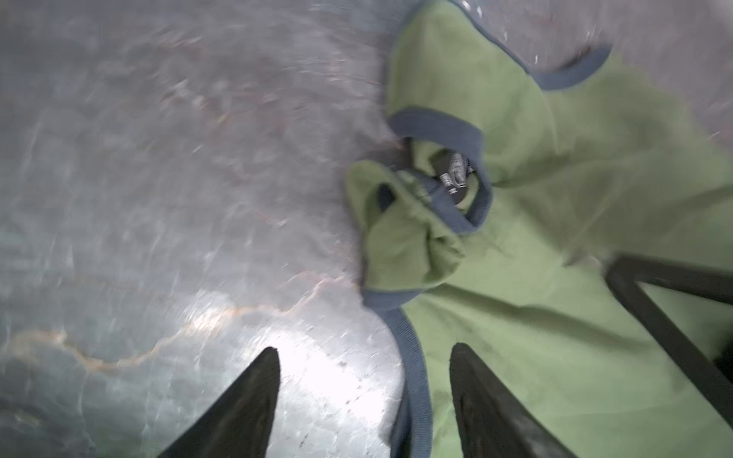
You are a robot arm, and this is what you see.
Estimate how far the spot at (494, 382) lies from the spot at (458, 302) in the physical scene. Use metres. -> ~0.151 m
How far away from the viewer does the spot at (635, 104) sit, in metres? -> The depth is 0.282 m.
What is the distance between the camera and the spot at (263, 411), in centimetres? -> It's about 8.0 cm away.
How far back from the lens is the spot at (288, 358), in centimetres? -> Roughly 19.0 cm.
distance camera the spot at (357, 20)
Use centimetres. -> Maybe 20.7 cm.
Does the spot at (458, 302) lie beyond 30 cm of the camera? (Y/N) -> N
